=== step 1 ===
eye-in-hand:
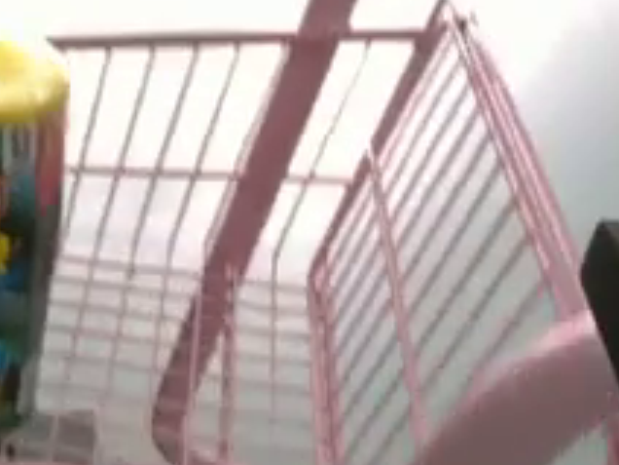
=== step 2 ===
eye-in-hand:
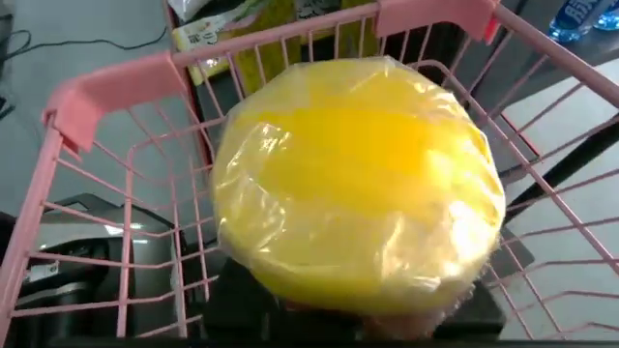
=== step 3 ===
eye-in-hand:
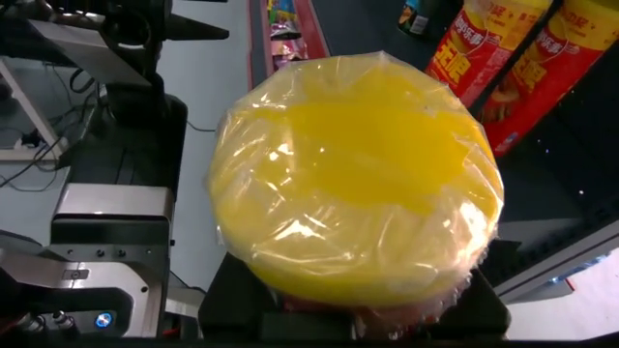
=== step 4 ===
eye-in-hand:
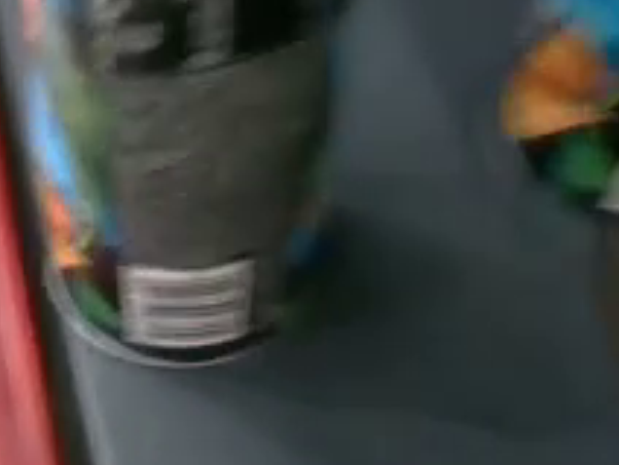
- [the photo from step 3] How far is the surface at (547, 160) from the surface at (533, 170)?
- 33 mm
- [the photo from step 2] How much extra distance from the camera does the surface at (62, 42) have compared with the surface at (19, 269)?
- 1187 mm
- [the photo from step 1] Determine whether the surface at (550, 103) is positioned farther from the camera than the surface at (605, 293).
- yes
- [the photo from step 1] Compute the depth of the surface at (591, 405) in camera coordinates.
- 234 mm
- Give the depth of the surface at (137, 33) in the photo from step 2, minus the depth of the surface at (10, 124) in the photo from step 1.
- 925 mm
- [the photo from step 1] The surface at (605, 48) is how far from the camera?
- 2459 mm
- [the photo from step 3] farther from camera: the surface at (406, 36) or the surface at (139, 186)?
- the surface at (406, 36)
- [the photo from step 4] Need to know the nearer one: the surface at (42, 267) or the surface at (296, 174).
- the surface at (296, 174)
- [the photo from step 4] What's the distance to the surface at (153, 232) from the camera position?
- 187 mm
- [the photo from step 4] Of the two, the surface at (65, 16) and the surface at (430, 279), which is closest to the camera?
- the surface at (65, 16)
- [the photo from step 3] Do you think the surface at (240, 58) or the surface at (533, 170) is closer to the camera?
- the surface at (533, 170)
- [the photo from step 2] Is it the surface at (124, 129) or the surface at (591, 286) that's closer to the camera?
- the surface at (591, 286)
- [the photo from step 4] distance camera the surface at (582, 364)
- 231 mm
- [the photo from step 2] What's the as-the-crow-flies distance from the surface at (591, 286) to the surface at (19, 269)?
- 1142 mm
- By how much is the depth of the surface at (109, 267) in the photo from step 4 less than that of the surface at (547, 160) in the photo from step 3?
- 257 mm
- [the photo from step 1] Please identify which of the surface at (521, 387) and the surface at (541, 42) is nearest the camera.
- the surface at (521, 387)
